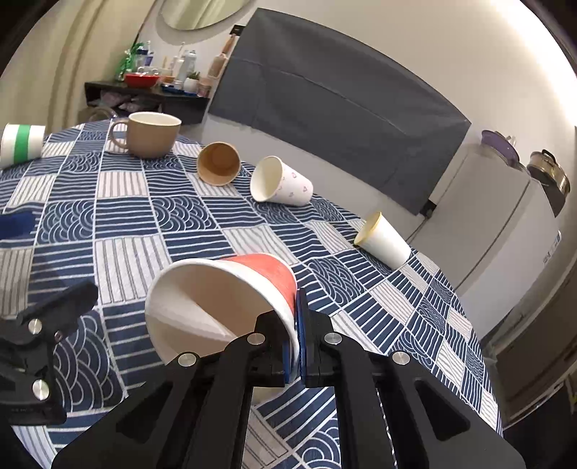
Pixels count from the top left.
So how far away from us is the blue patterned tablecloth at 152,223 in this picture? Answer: I'd say 20.6 cm.
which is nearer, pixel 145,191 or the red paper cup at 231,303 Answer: That's the red paper cup at 231,303.
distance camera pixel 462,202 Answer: That's 76.8 cm.
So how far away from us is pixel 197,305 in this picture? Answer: Roughly 10.9 cm from the viewpoint.
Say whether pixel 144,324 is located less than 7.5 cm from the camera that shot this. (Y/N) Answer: N
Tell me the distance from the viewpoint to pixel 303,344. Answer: Around 7.7 cm.
